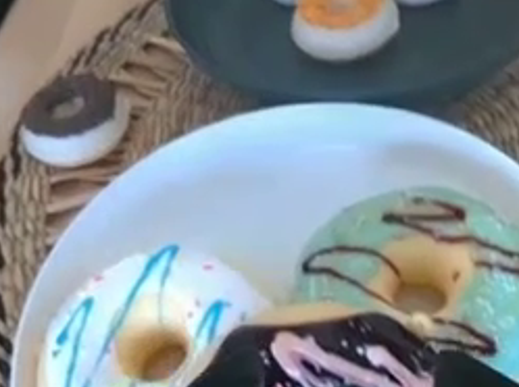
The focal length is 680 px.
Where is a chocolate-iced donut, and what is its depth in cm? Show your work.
Position in the image: (73, 115)
Endpoints: (21, 119), (128, 119)
Apparent size = 128 − 21 = 107 px
True size ≈ 4.7 cm
Distance from the camera = focal length × true size / apparent size = 680 × 4.7 / 107 = 29.9 cm
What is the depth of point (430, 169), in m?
0.260
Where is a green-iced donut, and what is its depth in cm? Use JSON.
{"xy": [417, 238], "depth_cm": 21.9}
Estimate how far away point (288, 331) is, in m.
0.163
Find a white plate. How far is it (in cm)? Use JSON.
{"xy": [236, 190], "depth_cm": 27.4}
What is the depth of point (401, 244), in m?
0.219
